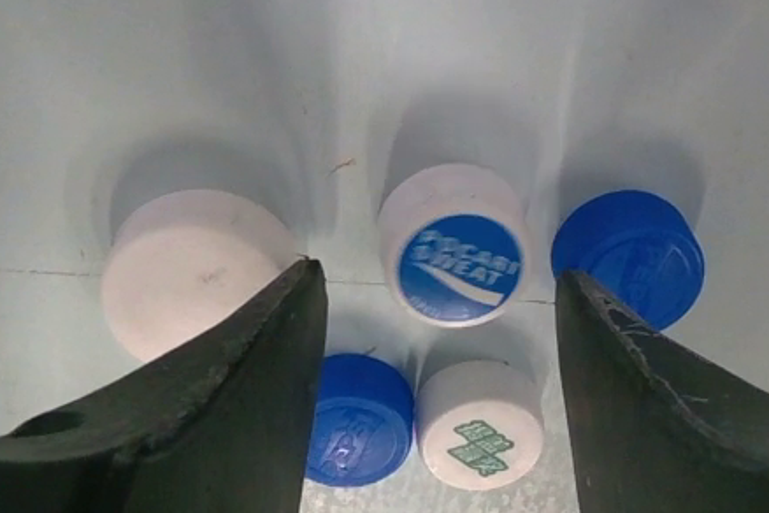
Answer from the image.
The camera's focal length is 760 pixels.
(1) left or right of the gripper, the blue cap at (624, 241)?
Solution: right
